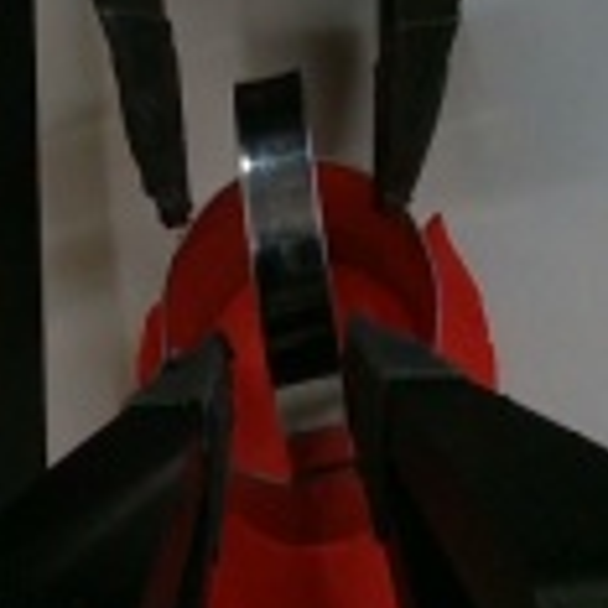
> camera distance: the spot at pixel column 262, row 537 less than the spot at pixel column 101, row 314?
Yep
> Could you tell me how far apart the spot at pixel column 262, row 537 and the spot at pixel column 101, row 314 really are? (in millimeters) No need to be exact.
69
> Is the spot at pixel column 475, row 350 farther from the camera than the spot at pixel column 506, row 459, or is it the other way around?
spot at pixel column 475, row 350
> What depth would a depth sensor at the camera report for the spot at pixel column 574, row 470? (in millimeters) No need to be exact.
92
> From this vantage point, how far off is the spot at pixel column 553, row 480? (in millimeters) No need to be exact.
90
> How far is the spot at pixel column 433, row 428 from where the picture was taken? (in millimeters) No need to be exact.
103
